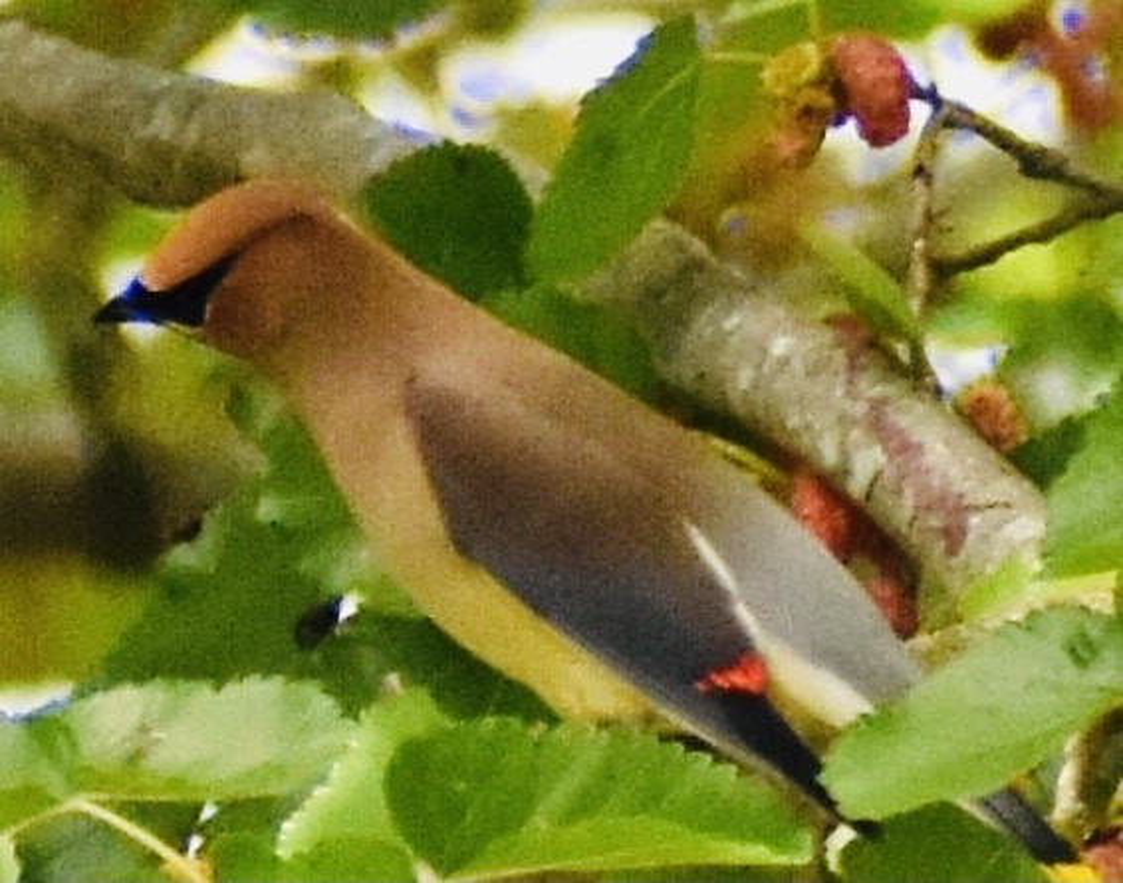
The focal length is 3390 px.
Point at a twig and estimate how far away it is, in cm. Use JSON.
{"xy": [923, 233], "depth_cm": 51.7}
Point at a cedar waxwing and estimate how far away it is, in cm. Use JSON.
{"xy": [534, 491], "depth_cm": 49.3}
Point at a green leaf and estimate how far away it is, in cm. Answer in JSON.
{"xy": [580, 802], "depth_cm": 39.4}
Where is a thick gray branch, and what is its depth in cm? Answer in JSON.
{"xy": [830, 405], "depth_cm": 53.1}
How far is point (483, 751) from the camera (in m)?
0.397
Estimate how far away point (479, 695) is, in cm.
49.8
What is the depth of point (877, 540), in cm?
53.5
